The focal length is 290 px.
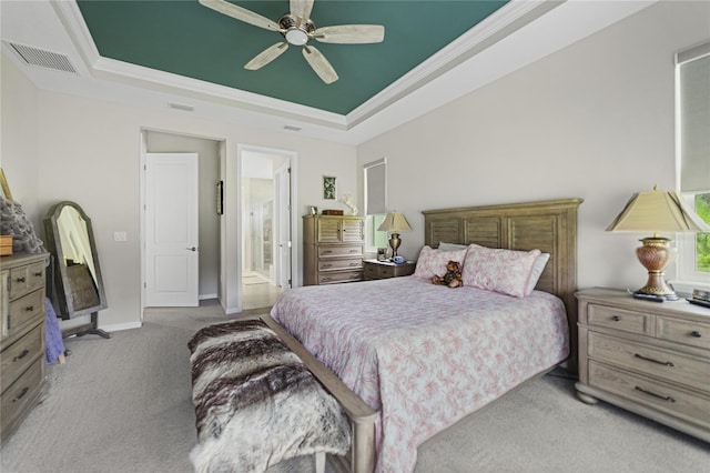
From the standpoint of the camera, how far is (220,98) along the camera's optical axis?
3.73 m

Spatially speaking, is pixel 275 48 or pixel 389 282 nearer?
pixel 275 48

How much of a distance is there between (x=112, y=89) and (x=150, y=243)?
2404mm

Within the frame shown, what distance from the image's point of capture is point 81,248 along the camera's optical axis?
3318mm

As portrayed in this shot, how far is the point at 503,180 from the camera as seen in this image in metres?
3.12

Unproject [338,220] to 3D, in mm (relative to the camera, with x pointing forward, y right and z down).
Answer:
(4707, -262, -262)

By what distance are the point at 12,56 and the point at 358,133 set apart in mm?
3909

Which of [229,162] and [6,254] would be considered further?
[229,162]

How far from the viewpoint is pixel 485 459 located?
5.18 ft

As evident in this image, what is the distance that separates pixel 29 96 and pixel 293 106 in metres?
2.83

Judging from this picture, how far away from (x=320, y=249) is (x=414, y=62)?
280 cm

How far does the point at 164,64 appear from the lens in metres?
3.20

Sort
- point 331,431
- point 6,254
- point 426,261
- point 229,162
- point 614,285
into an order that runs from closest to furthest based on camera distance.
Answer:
point 331,431 < point 6,254 < point 614,285 < point 426,261 < point 229,162

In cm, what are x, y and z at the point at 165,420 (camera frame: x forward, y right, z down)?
(191, -125, 122)

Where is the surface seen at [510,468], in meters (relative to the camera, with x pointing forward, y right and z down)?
(1.52, 0.82, 1.21)

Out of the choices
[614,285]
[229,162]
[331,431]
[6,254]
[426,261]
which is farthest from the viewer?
[229,162]

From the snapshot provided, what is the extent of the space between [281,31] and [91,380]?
322 centimetres

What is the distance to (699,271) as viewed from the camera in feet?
6.60

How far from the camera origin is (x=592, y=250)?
246 centimetres

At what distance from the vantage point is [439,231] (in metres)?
3.74

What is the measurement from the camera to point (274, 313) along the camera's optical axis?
2.58m

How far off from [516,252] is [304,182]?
3.52m
